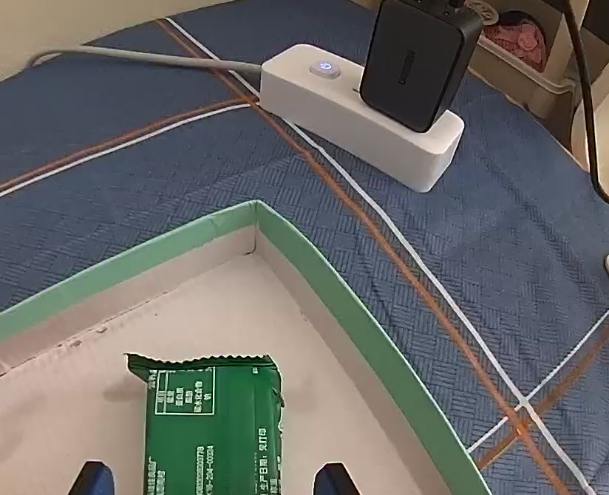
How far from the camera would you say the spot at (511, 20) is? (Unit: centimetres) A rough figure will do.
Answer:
47
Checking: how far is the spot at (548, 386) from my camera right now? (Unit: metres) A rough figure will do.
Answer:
0.18
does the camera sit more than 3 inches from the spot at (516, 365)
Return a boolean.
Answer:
True
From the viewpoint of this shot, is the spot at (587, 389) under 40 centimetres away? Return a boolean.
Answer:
True
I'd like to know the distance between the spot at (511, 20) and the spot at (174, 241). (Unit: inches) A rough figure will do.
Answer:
21
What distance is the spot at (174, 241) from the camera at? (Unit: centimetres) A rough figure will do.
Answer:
17
